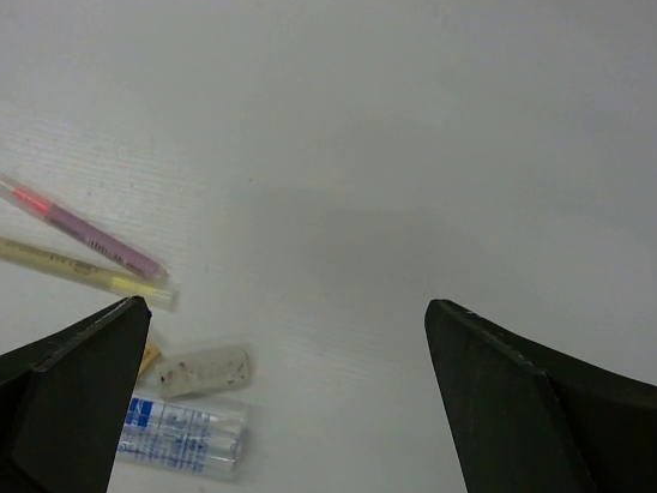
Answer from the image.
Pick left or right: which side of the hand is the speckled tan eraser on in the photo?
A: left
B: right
A
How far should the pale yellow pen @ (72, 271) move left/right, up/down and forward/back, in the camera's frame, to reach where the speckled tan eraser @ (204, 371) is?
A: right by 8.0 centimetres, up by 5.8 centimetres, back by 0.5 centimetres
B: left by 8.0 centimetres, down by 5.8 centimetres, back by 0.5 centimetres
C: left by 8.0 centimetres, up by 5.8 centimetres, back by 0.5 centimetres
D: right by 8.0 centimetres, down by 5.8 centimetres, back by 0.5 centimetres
D
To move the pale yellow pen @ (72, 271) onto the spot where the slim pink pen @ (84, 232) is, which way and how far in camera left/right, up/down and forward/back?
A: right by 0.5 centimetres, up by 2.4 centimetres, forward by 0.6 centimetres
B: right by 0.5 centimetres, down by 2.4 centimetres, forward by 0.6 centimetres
A
